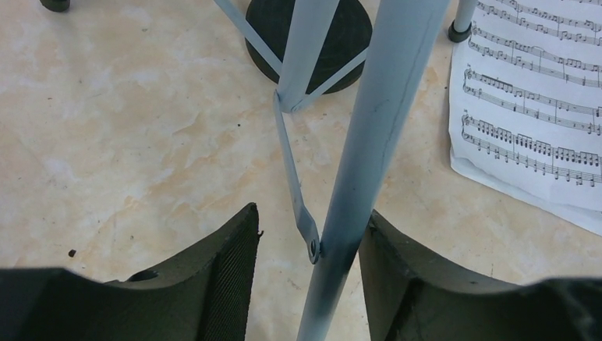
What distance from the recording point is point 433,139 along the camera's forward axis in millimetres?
290

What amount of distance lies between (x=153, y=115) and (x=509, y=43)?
345mm

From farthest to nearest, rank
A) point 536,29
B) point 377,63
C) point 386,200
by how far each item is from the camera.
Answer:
point 536,29
point 386,200
point 377,63

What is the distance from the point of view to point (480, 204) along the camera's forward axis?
0.281m

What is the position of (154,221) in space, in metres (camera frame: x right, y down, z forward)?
(-0.101, 0.035, 0.235)

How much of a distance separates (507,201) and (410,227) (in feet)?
0.314

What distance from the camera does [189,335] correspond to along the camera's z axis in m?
0.063

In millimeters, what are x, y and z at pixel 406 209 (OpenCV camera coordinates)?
(85, 31, 269)

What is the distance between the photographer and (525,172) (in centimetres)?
29.6

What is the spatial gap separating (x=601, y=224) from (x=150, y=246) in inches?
14.91

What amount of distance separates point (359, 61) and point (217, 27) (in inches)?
4.87

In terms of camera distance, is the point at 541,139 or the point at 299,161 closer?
the point at 299,161

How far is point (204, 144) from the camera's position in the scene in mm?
255

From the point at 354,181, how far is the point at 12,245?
237mm

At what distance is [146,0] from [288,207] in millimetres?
208

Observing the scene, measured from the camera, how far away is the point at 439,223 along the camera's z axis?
270 mm

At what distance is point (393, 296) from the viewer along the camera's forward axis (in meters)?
0.085

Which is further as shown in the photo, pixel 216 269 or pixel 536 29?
pixel 536 29

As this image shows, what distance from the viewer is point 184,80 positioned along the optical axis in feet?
0.872

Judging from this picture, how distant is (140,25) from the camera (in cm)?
27.2

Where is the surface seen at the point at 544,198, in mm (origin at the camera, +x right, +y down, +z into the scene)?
(217, 25, 292)

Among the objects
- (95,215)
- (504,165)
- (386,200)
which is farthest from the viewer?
(504,165)
